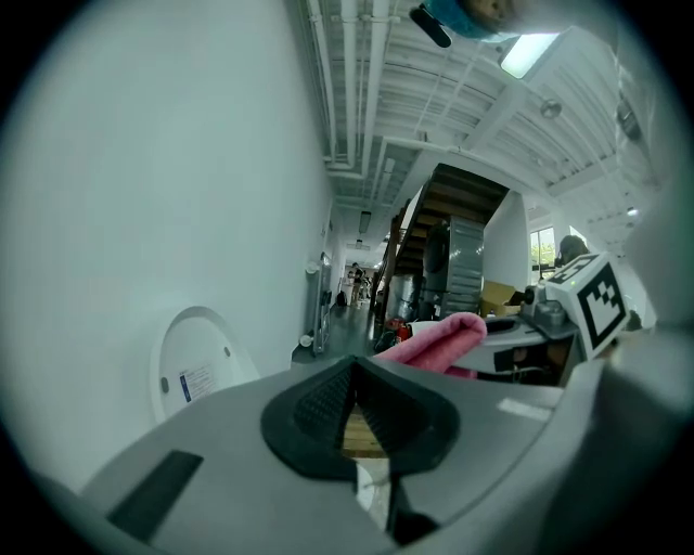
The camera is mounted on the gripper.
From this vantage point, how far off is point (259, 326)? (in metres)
approx. 0.843 metres
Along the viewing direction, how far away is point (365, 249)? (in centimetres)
approx. 384.5 centimetres
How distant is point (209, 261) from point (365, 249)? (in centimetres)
approx. 354.8 centimetres
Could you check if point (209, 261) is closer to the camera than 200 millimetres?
no
